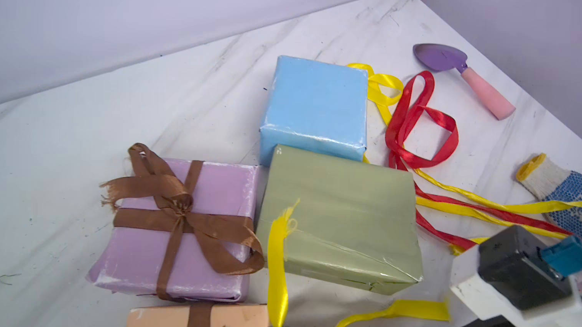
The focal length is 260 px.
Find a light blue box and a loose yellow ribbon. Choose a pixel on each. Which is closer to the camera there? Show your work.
Light blue box: pixel (315, 101), depth ≈ 33.6 cm
Loose yellow ribbon: pixel (383, 86), depth ≈ 46.6 cm
Depths: 33.6 < 46.6
Closer: light blue box
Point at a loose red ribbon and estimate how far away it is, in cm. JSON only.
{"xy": [395, 136], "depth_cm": 40.2}
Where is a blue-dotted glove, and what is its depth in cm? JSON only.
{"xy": [577, 193], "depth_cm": 37.9}
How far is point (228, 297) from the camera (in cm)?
23.7
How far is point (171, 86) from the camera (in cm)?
44.3
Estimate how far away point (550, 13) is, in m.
0.464
